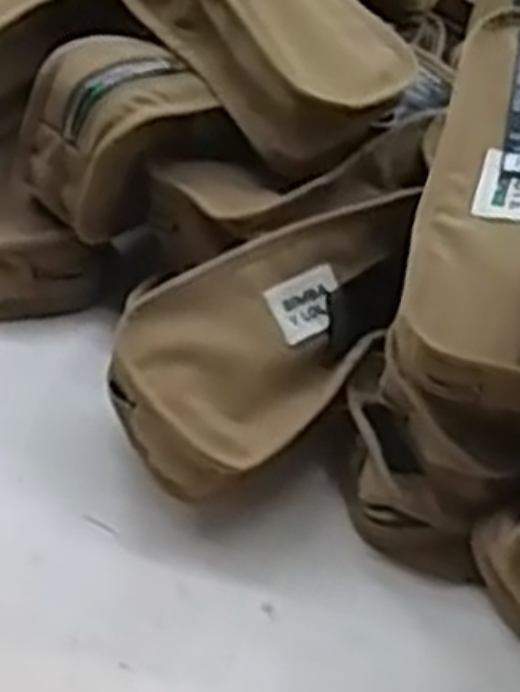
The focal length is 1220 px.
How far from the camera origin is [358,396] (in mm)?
561

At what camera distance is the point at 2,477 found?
58.2cm

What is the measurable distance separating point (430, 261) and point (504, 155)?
0.070 m

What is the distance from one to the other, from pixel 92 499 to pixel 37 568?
4.4 centimetres

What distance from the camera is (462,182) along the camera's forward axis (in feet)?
1.733

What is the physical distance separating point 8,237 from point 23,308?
0.137ft

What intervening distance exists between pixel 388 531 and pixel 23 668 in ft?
0.571

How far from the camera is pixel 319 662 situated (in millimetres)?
520

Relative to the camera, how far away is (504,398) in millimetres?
496

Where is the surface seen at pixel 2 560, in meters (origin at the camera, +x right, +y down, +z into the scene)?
(-0.117, 0.098, 0.550)

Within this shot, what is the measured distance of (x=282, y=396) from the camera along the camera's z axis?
550 mm

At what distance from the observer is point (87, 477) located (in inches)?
22.98

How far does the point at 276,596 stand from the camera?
0.545 metres

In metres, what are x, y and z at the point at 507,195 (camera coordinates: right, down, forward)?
(0.106, -0.064, 0.525)

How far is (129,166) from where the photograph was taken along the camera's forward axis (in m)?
0.601

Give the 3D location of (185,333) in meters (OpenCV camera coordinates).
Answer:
(-0.033, -0.005, 0.537)

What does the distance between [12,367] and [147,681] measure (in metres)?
0.194

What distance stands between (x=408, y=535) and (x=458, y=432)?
0.067 meters
